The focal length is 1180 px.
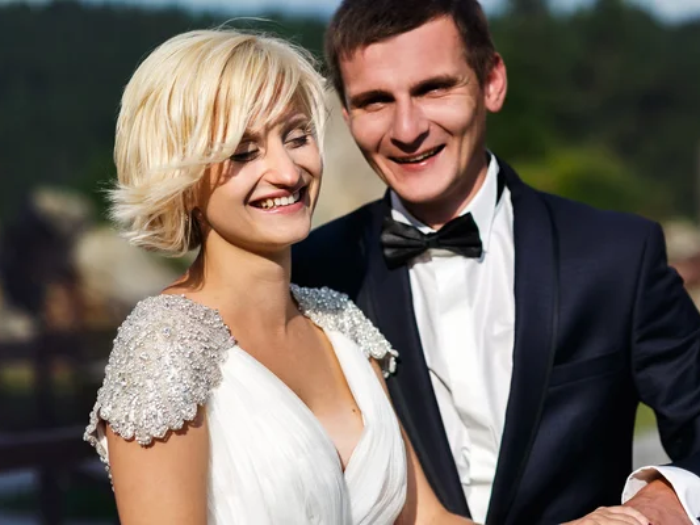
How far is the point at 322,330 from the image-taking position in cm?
262

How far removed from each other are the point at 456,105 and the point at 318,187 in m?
0.61

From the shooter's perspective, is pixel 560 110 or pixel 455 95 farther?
pixel 560 110

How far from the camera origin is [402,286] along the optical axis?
9.49 ft

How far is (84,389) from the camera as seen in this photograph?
10.8 meters

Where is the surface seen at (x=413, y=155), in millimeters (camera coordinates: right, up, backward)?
(152, 258, -2844)

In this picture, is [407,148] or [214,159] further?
[407,148]

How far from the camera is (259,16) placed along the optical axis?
2.61 metres

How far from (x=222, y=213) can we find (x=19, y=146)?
22.5 m

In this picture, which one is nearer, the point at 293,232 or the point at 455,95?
the point at 293,232

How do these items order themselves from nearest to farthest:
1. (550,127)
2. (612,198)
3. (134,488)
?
1. (134,488)
2. (612,198)
3. (550,127)

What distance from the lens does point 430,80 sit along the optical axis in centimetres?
284

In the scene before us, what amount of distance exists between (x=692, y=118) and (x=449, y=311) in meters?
30.8

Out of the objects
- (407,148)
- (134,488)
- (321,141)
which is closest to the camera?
(134,488)

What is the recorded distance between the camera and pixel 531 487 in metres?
2.68

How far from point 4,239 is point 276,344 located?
15567 mm

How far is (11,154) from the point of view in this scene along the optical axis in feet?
77.2

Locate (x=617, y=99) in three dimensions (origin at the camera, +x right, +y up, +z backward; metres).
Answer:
(7.33, 4.47, -32.25)

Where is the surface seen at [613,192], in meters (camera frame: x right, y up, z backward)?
(4.49, 1.19, -20.03)

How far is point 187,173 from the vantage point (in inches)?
85.4

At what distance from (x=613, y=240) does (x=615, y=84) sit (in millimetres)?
30612

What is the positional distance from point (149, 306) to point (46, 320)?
14253mm

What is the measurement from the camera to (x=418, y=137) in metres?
2.82
